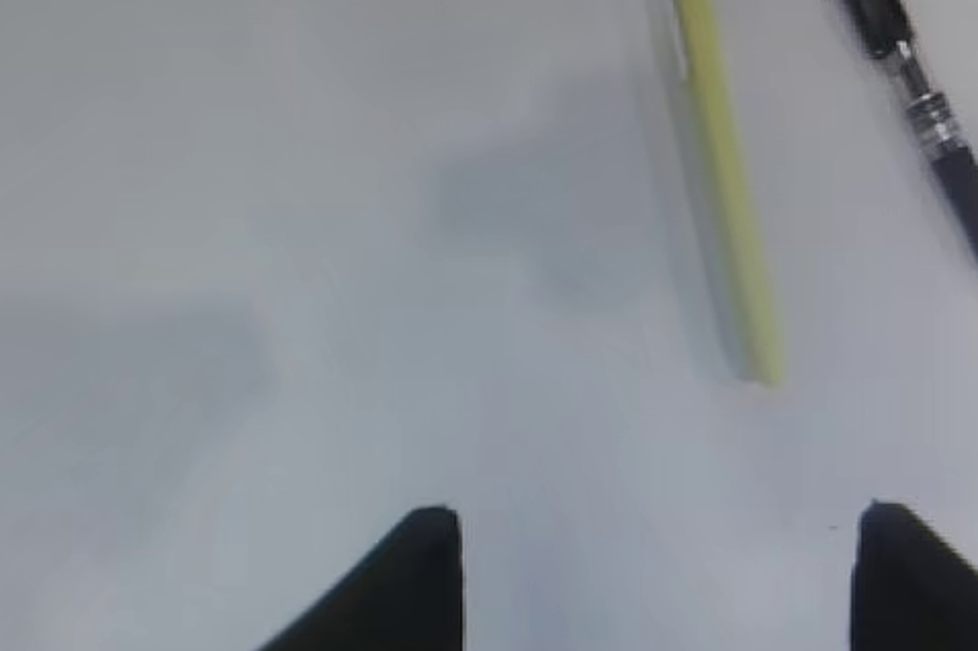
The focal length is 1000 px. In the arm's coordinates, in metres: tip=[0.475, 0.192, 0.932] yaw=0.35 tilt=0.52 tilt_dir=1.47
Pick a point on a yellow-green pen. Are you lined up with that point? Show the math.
Yellow-green pen: pixel (696, 17)
Spot straight below the gripper: (511, 479)
Error right in the picture ≈ 0.049 m
Error up in the picture ≈ 0.132 m
Picture right, in the arm's axes = (cos(yaw), sin(yaw)) = (cos(0.35), sin(0.35)) = (0.939, 0.343)
Picture up, in the arm's axes = (-sin(yaw), cos(yaw)) = (-0.343, 0.939)
Move = error right * picture right + error up * picture up = 0.049 * (0.939, 0.343) + 0.132 * (-0.343, 0.939) = (0.001, 0.141) m
Target = tip + move = (0.475, 0.192) + (0.001, 0.141) = (0.476, 0.333) m
Distance to move = sqrt(0.001^2 + 0.141^2) = 0.141 m
Lined up (within 0.02 m)? 0.141 >= 0.02, so no
